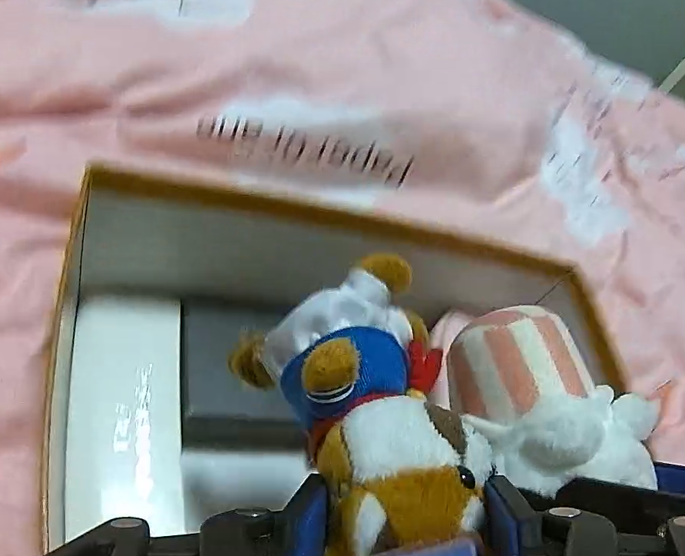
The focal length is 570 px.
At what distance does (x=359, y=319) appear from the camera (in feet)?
0.530

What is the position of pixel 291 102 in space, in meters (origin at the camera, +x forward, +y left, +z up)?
(0.432, 0.042, 0.137)

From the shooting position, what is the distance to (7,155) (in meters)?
0.306

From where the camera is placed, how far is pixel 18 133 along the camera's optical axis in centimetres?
32.2

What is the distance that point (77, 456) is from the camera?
237 mm

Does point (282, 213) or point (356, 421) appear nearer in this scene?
point (356, 421)

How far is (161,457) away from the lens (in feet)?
0.827

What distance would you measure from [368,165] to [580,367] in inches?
11.48

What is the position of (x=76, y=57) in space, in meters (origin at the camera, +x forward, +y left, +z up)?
(0.361, 0.194, 0.163)

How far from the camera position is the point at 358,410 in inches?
5.63

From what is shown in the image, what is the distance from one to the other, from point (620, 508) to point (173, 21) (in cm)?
47.9

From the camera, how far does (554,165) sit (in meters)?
0.586

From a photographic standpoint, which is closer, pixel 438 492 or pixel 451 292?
pixel 438 492

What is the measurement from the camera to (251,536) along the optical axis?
0.100 metres

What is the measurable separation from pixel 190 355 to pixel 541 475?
0.629 feet

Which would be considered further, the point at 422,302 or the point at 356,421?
the point at 422,302

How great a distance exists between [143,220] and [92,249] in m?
0.034

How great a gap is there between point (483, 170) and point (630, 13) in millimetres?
1715

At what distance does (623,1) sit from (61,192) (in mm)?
1970

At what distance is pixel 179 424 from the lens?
10.44 inches

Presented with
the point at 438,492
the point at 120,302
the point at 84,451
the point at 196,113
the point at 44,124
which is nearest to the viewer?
the point at 438,492

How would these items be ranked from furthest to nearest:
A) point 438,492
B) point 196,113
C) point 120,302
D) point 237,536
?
point 196,113 > point 120,302 > point 438,492 > point 237,536

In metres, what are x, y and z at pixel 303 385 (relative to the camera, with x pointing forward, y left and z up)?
(0.153, 0.011, -0.029)
